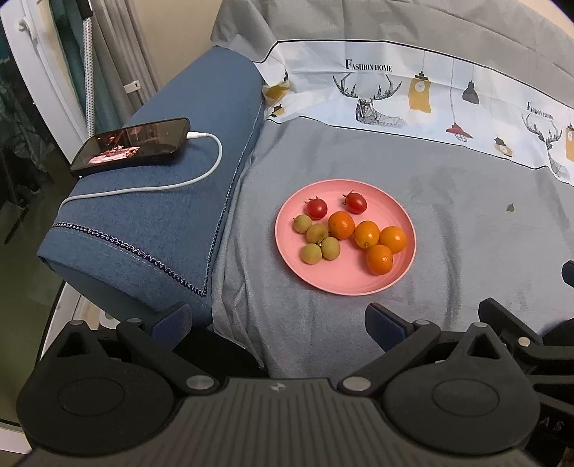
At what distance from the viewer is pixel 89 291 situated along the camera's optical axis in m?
0.237

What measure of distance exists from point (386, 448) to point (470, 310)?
350 millimetres

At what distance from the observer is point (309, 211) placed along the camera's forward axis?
0.393 metres

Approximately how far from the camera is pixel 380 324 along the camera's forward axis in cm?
11.9

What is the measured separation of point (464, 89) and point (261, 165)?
2.065 feet

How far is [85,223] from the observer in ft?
0.713

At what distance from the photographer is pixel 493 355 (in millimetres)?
64

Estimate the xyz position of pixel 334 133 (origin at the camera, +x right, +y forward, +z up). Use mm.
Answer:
(117, 534, 229)

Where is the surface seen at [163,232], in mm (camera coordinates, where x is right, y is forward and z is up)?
(-117, 250, 8)

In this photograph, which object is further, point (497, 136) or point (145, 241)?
point (497, 136)

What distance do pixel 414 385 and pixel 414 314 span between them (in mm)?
289

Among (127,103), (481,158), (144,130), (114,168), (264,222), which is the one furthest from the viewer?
(127,103)

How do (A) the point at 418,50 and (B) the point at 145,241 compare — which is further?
(A) the point at 418,50

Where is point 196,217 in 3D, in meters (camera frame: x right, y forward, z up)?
(-0.097, 0.298, 0.026)

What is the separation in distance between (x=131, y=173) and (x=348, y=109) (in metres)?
0.526

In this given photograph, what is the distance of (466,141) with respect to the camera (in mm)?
505

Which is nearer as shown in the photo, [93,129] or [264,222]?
[264,222]

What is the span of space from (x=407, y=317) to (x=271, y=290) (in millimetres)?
178

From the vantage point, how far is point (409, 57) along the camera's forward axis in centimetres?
50.6

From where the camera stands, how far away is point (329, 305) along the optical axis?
0.319 m

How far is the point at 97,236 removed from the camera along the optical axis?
0.213 m

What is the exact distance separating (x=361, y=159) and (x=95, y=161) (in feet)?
1.471

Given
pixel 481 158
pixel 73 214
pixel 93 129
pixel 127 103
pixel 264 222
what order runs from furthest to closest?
pixel 127 103, pixel 93 129, pixel 481 158, pixel 264 222, pixel 73 214
